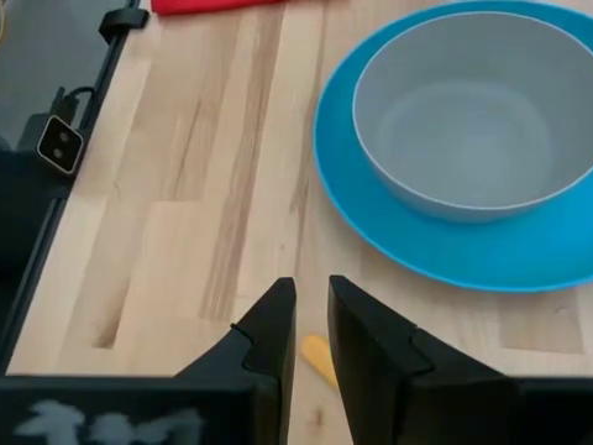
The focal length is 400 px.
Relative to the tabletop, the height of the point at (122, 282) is 0.0 cm.
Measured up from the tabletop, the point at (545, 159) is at 1.9 cm.
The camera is 29.1 cm above the tabletop.
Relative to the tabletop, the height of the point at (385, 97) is 3.1 cm.
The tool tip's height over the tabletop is 18.3 cm.
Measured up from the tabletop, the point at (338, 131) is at 2.2 cm.
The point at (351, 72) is 2.6 cm above the tabletop.
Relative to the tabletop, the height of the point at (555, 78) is 4.2 cm.
